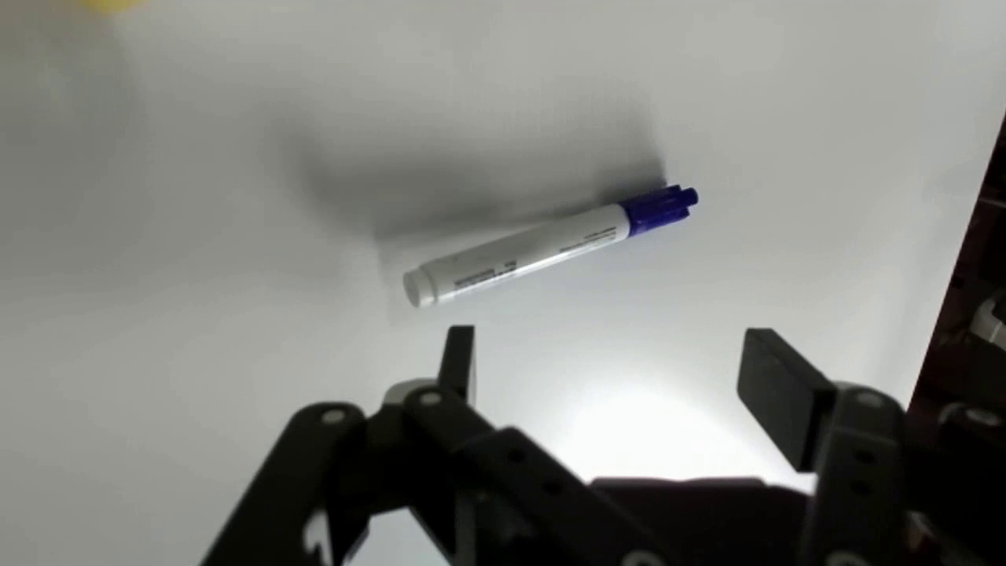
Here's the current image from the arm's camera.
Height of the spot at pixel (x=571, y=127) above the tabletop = 0.0in
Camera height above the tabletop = 6.9in
